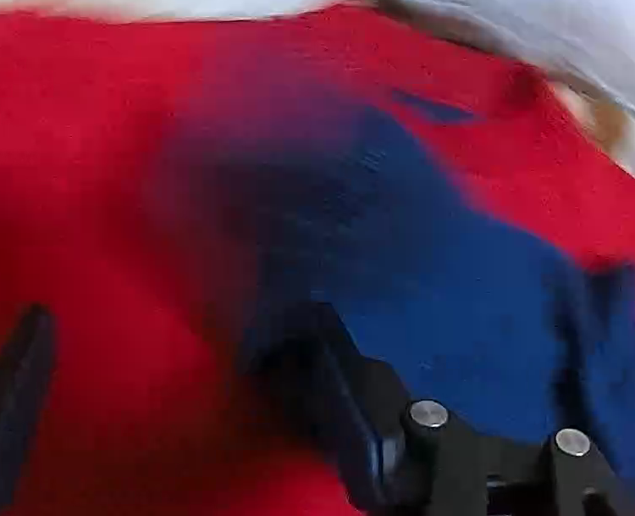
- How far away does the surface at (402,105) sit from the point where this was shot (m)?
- 0.208 m
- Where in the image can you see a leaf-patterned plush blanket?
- I can't see the leaf-patterned plush blanket here.
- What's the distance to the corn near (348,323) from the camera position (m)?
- I'd need a view that shows the corn, and this one doesn't.
